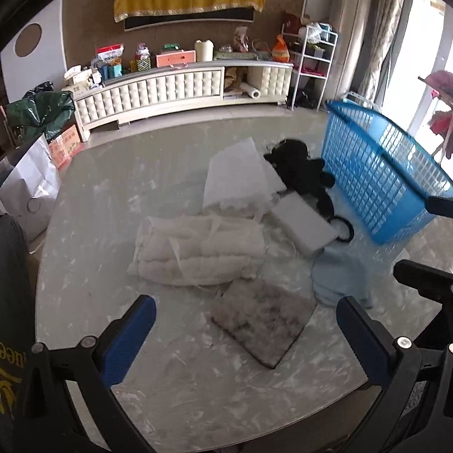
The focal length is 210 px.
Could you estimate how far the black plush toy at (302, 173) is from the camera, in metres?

Maybe 0.319 metres.

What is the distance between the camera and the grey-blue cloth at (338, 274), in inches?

It's 10.2 inches away.

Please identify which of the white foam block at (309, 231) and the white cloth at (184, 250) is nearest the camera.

The white cloth is nearer.

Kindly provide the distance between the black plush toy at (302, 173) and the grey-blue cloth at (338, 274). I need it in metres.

Looks like 0.163 metres.

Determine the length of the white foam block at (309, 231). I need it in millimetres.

Roughly 90 millimetres.

